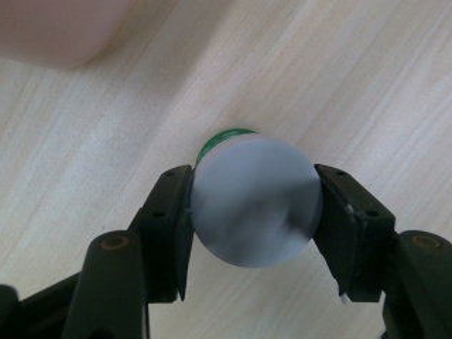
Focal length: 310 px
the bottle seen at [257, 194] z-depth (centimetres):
9.0
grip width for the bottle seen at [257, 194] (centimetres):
3.9
